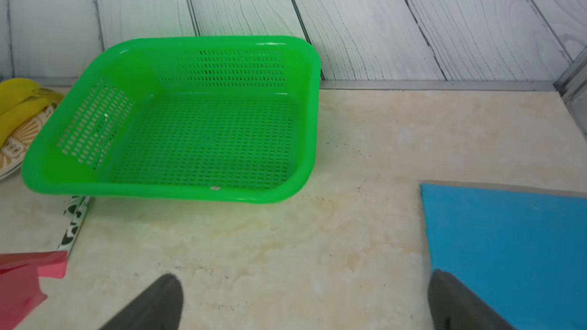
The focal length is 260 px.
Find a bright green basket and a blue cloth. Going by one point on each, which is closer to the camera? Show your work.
Bright green basket: pixel (184, 118), depth: about 46.9 cm
Blue cloth: pixel (553, 258), depth: about 30.1 cm
Compare the depths: 30.1 < 46.9
Closer to the camera: blue cloth
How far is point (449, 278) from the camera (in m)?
0.086
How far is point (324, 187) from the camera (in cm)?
38.3
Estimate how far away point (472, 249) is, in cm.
31.2
